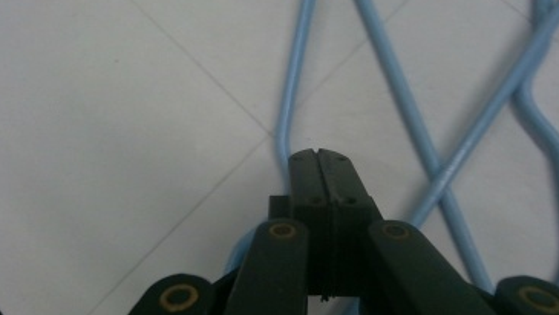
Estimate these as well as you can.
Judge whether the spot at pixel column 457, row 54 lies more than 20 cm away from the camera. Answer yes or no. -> no
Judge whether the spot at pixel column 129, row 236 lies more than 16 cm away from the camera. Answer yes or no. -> no
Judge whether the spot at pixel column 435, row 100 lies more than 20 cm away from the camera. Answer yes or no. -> no
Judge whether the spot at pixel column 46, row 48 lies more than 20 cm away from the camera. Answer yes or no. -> no
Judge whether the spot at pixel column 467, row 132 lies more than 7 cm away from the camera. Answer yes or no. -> yes
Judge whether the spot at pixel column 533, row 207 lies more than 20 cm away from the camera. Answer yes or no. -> no
